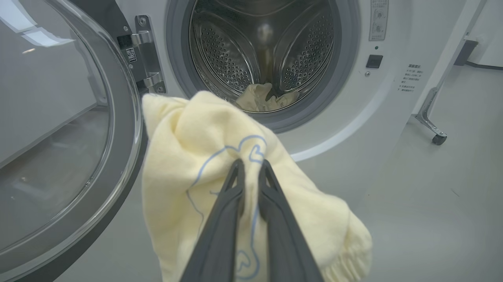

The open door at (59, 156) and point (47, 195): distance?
about 4.9cm
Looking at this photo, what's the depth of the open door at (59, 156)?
about 23.0cm
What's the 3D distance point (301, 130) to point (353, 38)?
about 19.4cm
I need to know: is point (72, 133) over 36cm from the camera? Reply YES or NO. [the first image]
NO
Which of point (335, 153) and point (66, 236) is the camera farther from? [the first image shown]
point (335, 153)
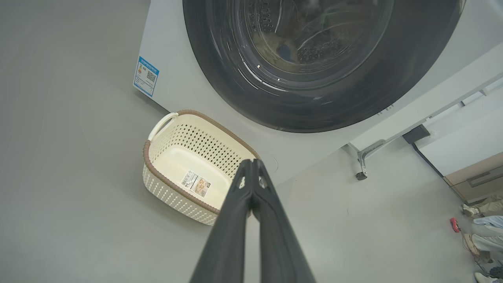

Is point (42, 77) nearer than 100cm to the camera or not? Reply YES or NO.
YES
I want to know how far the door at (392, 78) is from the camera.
about 35.6cm
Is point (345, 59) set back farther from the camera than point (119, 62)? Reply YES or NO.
NO
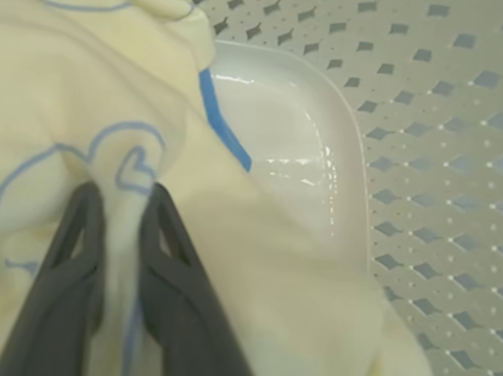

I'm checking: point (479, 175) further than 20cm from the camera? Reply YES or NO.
NO
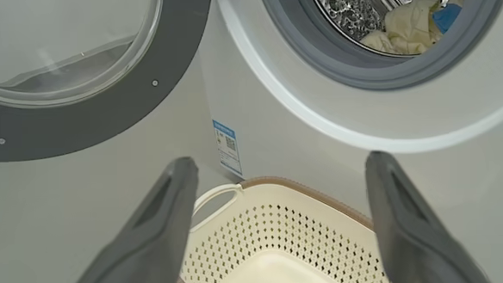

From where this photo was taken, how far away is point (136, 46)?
about 56.1cm
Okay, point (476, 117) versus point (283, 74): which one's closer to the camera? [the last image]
point (476, 117)
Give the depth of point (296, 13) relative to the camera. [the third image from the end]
about 41.0cm
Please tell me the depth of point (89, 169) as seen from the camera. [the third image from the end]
about 43.8cm
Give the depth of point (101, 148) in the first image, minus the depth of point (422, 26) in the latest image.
-38.1cm
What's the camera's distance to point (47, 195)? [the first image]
about 22.2cm
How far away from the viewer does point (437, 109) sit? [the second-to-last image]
about 14.2cm
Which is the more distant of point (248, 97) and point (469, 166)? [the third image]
point (248, 97)
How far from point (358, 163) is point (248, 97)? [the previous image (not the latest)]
about 4.1cm
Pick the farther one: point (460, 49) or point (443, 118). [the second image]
point (443, 118)
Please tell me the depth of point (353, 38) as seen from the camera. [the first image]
about 30.2cm
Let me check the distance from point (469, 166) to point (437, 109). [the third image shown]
about 1.6cm
